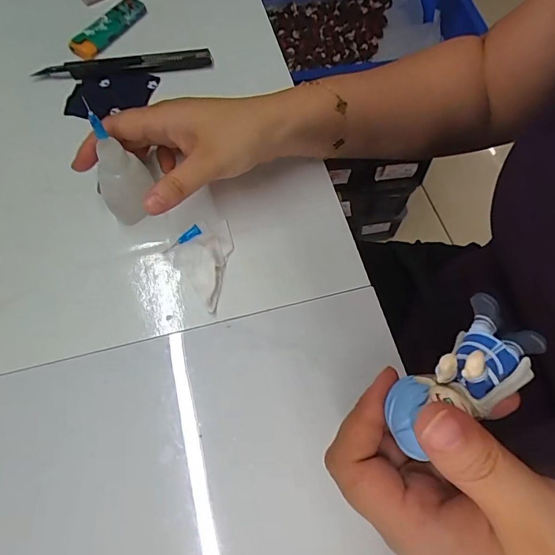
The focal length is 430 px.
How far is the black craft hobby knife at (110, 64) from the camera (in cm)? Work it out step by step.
Edges: (31, 75), (212, 58)
Real size across the view ≈ 15.6 cm
Size in the image = √((212 − 31)² + (75 − 58)²) = 182 px
Depth = focal length × real size ÷ size in the image = 430 × 15.6 ÷ 182 = 36.9 cm
